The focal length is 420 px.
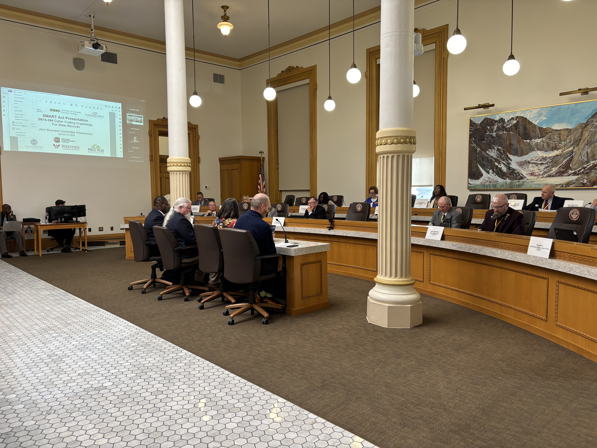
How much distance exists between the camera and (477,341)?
3434mm

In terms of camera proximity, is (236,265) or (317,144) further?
(317,144)

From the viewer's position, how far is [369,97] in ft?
33.8

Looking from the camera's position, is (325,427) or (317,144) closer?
(325,427)

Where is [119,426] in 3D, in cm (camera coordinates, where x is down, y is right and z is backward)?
(106, -93, -221)

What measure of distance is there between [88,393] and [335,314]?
7.70 ft

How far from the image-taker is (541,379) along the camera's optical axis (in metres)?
2.73

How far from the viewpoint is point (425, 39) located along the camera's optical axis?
362 inches

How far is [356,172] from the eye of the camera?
10750mm

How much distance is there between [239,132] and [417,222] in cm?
798

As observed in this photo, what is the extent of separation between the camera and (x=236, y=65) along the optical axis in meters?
13.8

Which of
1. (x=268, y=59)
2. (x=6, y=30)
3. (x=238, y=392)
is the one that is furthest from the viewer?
(x=268, y=59)

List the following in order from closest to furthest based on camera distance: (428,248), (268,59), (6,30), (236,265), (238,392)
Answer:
1. (238,392)
2. (236,265)
3. (428,248)
4. (6,30)
5. (268,59)

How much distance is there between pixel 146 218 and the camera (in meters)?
5.61

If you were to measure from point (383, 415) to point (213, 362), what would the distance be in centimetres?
134

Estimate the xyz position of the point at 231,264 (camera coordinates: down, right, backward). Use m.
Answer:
(0.38, -0.63, -3.98)

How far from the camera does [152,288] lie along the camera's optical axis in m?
5.57

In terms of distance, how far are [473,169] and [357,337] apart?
625 cm

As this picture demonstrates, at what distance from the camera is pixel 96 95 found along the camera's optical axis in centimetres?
1080

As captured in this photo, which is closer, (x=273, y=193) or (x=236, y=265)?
(x=236, y=265)

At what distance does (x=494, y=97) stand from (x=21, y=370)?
8.58 meters

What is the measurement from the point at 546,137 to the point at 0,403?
8.47 meters

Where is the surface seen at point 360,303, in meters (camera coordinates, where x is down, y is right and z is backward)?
(0.87, 0.68, -4.68)
